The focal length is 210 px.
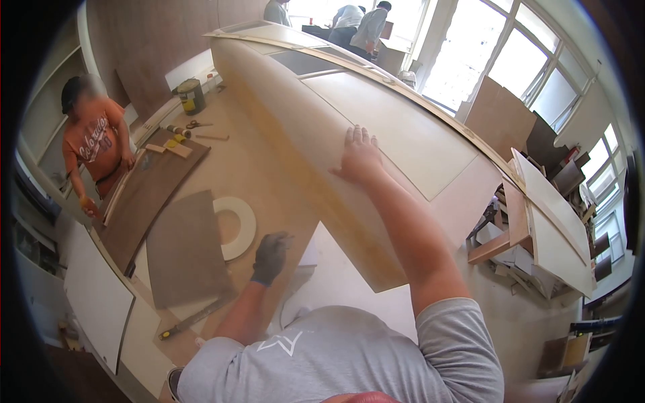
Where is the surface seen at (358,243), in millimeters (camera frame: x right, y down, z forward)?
(100, 128, 640)

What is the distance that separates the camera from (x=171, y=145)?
850mm

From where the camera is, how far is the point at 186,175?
31.82 inches

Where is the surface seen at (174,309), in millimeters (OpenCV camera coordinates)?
(-568, 396, 533)

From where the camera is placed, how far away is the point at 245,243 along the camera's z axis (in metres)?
0.71

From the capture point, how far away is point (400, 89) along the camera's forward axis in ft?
2.16

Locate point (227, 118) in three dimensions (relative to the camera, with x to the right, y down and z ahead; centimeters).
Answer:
(-54.4, -46.7, 96.7)

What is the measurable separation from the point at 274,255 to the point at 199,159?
26.53 inches

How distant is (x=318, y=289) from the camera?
1.17m

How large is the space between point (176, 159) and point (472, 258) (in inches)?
90.26

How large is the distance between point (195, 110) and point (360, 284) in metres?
1.52

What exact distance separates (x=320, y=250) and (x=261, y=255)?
36.57 inches

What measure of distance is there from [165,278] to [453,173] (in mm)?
1151

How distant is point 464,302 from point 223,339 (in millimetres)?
429

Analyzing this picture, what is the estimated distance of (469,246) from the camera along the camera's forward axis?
1.60 meters

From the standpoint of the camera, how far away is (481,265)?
1.42m

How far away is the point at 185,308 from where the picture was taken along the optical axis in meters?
0.55

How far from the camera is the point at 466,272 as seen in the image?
1345mm
